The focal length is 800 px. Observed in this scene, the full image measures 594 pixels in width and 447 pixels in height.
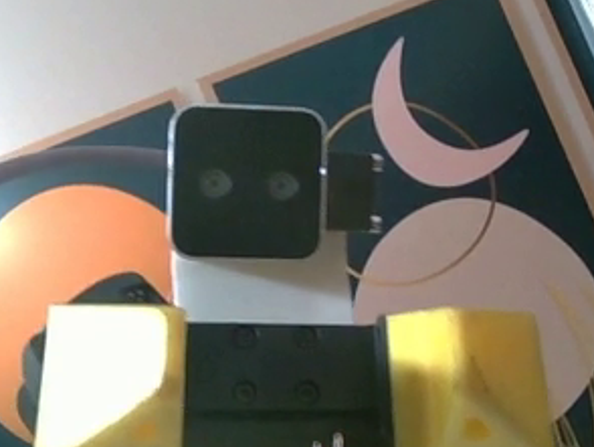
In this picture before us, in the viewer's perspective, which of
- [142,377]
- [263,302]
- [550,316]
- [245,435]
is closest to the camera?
[142,377]

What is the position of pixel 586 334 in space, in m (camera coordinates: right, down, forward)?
(0.292, 0.112, 0.787)

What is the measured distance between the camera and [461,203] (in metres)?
0.80

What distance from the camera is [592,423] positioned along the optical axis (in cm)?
77.4

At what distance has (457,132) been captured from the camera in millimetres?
813

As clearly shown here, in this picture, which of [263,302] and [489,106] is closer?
[263,302]

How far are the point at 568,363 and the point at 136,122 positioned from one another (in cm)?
49.3

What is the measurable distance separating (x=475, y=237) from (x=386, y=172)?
11.0 centimetres

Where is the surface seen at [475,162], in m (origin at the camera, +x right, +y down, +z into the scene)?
(0.181, -0.060, 0.810)

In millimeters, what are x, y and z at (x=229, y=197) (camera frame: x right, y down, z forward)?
(-18, -7, 221)

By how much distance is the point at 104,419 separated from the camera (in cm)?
12.6

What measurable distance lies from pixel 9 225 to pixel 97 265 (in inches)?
3.74

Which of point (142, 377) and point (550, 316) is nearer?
point (142, 377)

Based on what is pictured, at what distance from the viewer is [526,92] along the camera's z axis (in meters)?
0.82

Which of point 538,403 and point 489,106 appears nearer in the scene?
point 538,403

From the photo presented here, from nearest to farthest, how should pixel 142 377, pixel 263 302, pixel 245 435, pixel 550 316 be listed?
pixel 142 377 < pixel 245 435 < pixel 263 302 < pixel 550 316

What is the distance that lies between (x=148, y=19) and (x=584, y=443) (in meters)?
0.61

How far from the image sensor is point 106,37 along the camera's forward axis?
81.3cm

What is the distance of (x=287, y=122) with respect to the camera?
0.733ft

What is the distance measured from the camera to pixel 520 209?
0.80 meters

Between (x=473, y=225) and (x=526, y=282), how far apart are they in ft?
0.25

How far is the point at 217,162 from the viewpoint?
221mm
